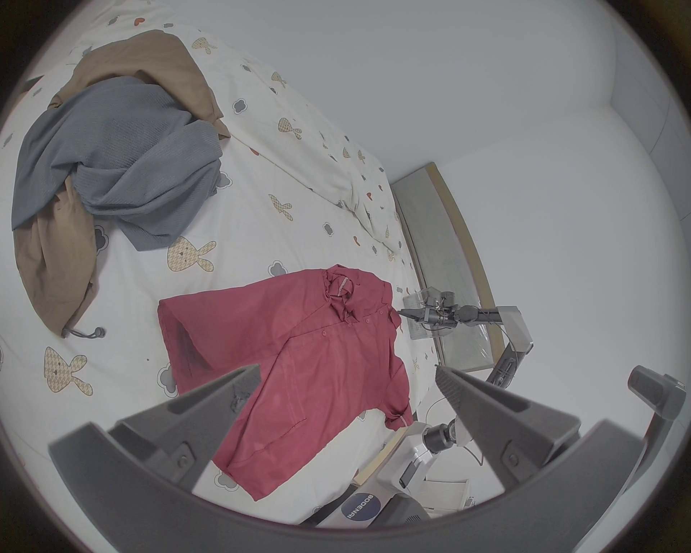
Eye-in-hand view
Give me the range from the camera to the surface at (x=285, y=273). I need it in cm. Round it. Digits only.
39
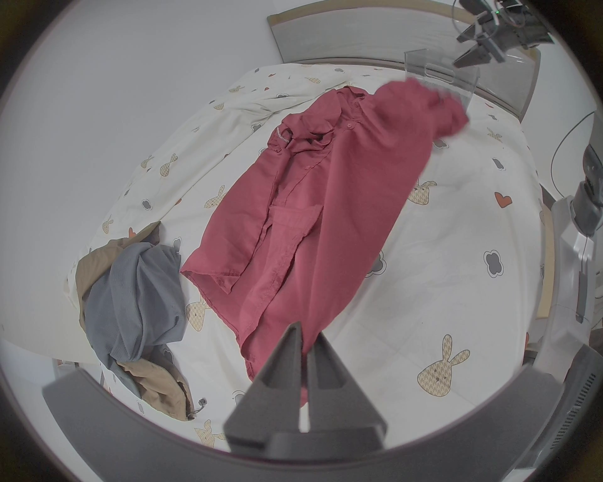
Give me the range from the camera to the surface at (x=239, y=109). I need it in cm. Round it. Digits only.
40
